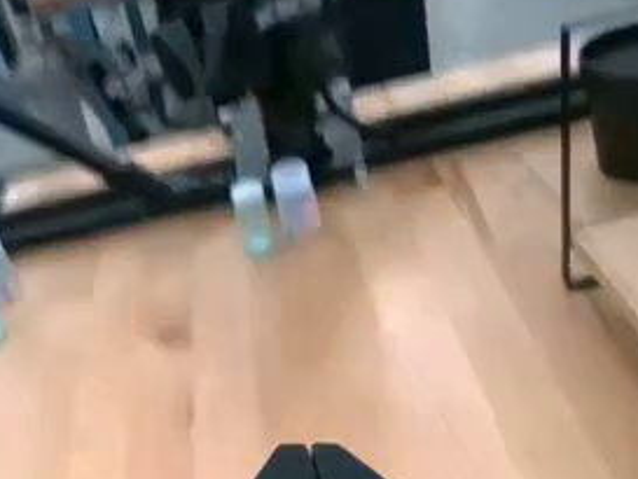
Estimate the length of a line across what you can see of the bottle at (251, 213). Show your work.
Actual span ≈ 6.9 cm
Endpoints: (243, 178), (262, 255)
Apparent span = √((262 − 243)² + (255 − 178)²) = 79 px
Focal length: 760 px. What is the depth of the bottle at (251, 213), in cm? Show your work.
Depth = focal length × actual span ÷ apparent span = 760 × 6.9 ÷ 79 = 66.4 cm
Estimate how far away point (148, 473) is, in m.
0.499
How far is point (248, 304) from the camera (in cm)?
61.7
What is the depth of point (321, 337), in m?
0.563
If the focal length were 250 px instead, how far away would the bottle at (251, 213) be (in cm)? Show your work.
Depth = focal length × actual span ÷ apparent span = 250 × 6.9 ÷ 79 = 21.8 cm
